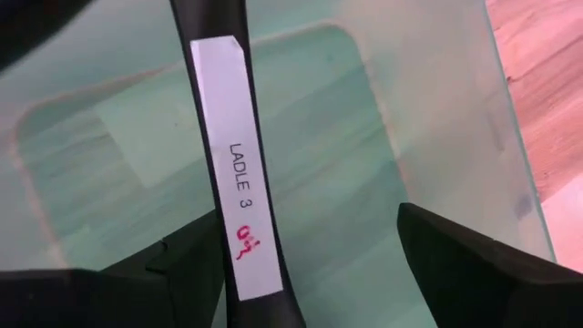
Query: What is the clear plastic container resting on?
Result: It appears to be resting on a reddish wood-grain surface.
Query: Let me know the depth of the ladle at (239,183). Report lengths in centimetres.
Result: 7.9 centimeters
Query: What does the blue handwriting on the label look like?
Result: The handwriting on the label is red, not blue, and it is a small scrawl.
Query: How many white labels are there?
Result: Just one.
